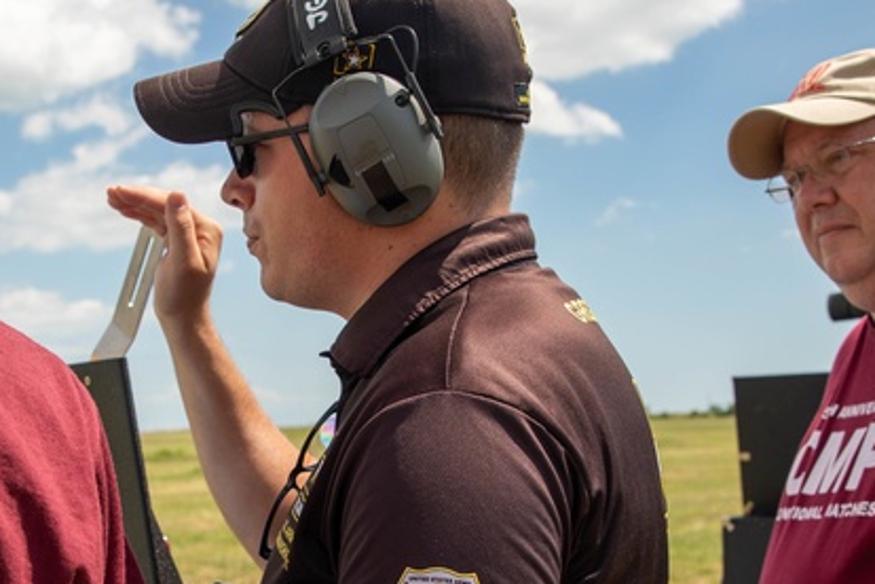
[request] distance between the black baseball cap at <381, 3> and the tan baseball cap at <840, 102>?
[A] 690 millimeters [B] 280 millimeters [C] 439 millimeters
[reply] [A] 690 millimeters
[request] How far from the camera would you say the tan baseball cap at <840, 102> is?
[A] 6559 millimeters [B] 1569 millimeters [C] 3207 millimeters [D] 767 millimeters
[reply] [B] 1569 millimeters
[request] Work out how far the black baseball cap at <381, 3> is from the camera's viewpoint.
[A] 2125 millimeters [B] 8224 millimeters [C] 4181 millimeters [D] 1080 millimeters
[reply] [D] 1080 millimeters
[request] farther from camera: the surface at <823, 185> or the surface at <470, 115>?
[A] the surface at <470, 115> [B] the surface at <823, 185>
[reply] [B] the surface at <823, 185>
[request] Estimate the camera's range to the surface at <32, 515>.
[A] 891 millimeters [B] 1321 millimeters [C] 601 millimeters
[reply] [A] 891 millimeters
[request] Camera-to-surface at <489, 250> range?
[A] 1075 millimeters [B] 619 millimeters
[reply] [A] 1075 millimeters
